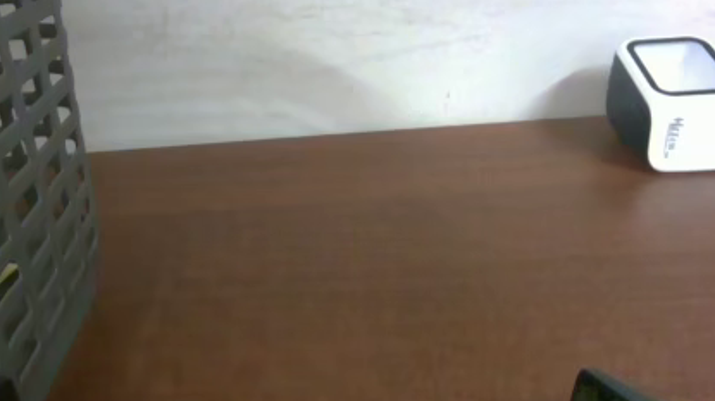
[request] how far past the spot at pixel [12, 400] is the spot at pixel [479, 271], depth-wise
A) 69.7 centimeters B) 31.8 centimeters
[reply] B
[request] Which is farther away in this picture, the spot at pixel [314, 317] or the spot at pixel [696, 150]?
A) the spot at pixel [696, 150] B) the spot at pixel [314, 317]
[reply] A
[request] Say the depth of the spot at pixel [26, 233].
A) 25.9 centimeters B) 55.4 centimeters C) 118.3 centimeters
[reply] A
